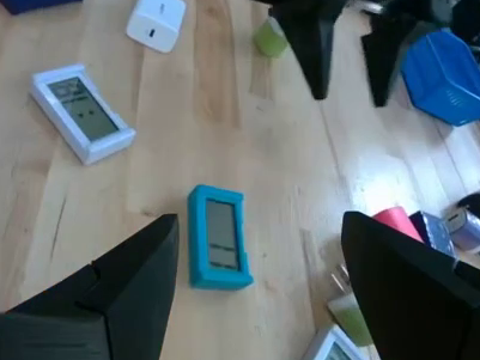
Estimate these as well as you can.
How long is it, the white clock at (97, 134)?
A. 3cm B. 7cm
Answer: B.
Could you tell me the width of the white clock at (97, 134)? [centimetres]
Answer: 4cm
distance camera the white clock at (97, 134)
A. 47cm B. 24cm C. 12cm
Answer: B.
